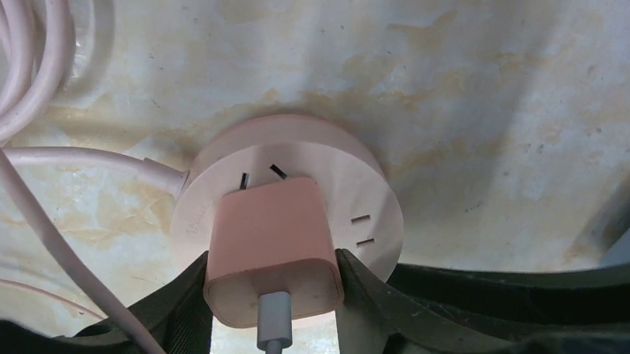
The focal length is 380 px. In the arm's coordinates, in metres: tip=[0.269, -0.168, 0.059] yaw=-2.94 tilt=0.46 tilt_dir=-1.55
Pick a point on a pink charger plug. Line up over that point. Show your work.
Pink charger plug: pixel (272, 257)
Where the gripper would land: (278, 258)
Gap right in the image ~ -0.003 m
Gap up in the image ~ 0.018 m
Image right, in the arm's axes = (cos(yaw), sin(yaw)) = (cos(-2.94), sin(-2.94)) = (-0.980, -0.200)
Image up, in the arm's axes = (-sin(yaw), cos(yaw)) = (0.200, -0.980)
Move = gap right * image right + gap up * image up = -0.003 * (-0.980, -0.200) + 0.018 * (0.200, -0.980) = (0.007, -0.017) m
Target = tip + move = (0.269, -0.168) + (0.007, -0.017) = (0.276, -0.185) m
Length of the move = sqrt(0.007**2 + (-0.017)**2) = 0.018 m
Lined up before moving (within 0.02 m)? 0.018 < 0.02, so yes
